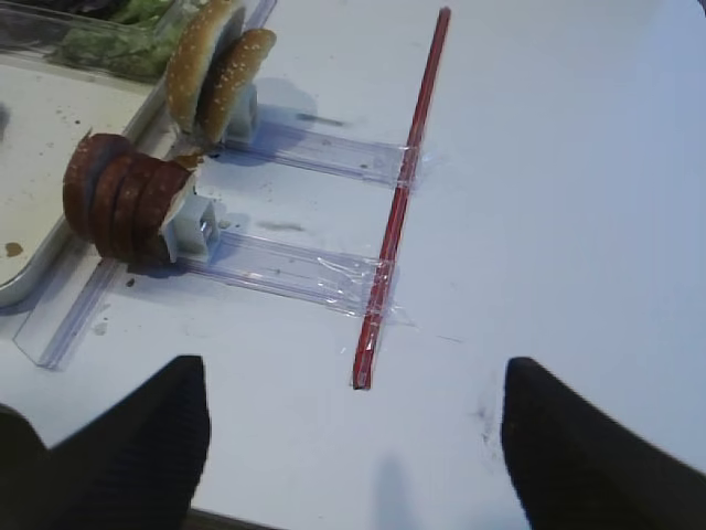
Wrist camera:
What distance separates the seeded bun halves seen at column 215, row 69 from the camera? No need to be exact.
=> 33cm
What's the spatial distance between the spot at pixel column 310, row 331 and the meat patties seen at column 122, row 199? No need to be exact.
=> 13cm
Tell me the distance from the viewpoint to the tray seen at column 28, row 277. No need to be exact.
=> 31cm
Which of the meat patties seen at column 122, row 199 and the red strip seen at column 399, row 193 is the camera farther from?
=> The red strip
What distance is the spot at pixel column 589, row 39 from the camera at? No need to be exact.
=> 51cm
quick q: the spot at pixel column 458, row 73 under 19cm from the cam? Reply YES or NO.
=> NO
